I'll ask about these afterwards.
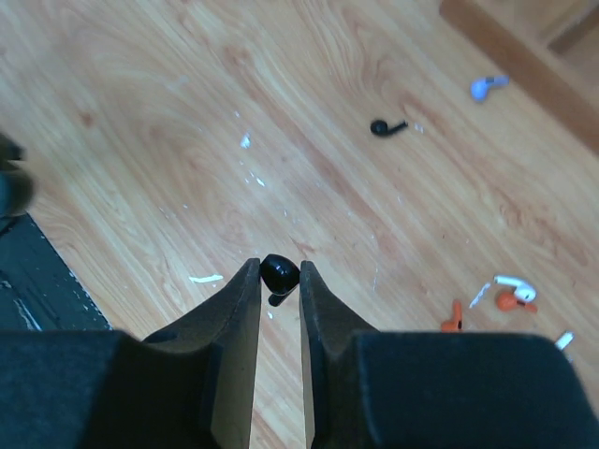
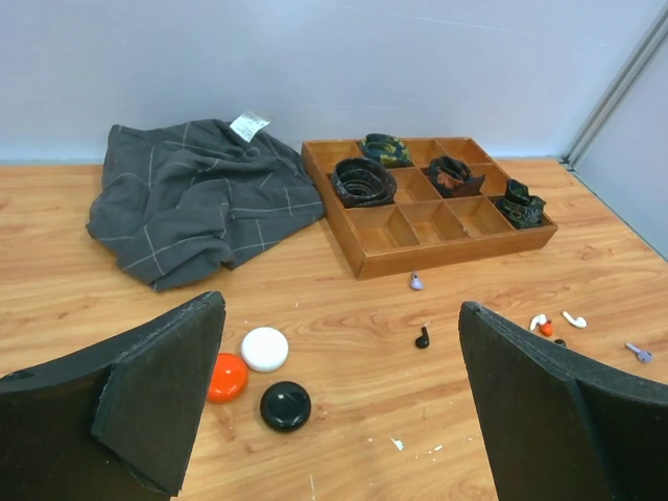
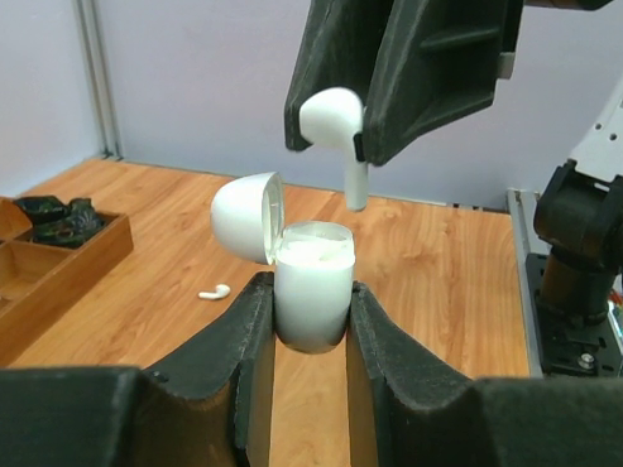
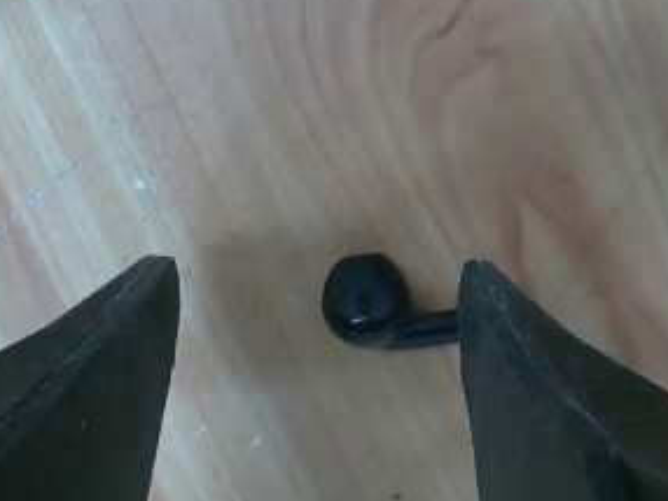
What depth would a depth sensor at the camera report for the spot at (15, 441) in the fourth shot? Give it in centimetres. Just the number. 8.1
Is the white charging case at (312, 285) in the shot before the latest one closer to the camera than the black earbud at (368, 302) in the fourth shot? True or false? true
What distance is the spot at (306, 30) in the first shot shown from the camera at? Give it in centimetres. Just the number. 34.3
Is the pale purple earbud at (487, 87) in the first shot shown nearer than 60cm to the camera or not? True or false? true
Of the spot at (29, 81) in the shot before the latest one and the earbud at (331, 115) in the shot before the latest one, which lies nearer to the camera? earbud at (331, 115) in the shot before the latest one
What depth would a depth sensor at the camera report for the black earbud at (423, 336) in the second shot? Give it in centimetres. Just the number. 49.3
